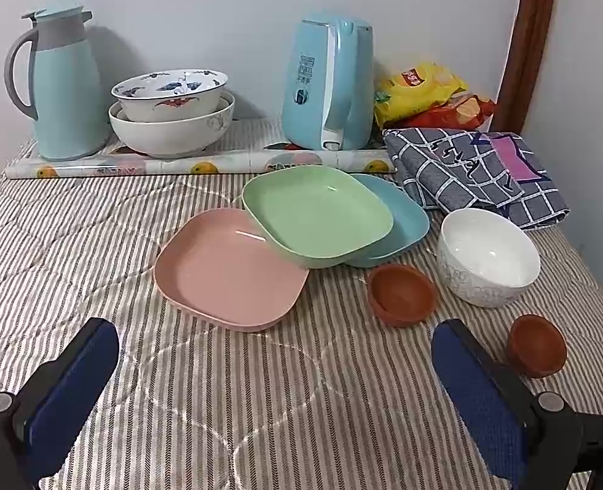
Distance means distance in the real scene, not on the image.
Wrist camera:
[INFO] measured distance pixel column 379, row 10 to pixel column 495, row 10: 26.3cm
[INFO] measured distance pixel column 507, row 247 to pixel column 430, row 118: 28.1cm
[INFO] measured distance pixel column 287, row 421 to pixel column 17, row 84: 71.4cm
